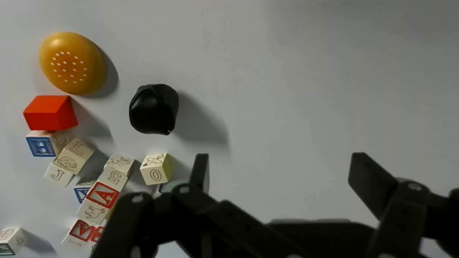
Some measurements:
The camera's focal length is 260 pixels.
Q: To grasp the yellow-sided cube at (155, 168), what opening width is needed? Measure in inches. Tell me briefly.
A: The estimated width of the yellow-sided cube at (155, 168) is 1.5 inches.
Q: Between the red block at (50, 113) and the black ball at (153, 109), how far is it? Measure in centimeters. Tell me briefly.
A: From the black ball at (153, 109) to the red block at (50, 113) it is 12.2 centimeters.
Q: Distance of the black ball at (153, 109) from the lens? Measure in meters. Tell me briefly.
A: The black ball at (153, 109) lies at roughly 0.283 meters from the camera.
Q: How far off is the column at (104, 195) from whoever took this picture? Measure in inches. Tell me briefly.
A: The column at (104, 195) is at a depth of 13.7 inches.
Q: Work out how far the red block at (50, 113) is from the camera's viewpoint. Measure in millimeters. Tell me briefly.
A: The distance from the camera to the red block at (50, 113) is 298 millimeters.
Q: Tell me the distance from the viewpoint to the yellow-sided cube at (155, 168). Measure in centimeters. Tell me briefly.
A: In this image, the depth of the yellow-sided cube at (155, 168) is roughly 34.0 centimeters.
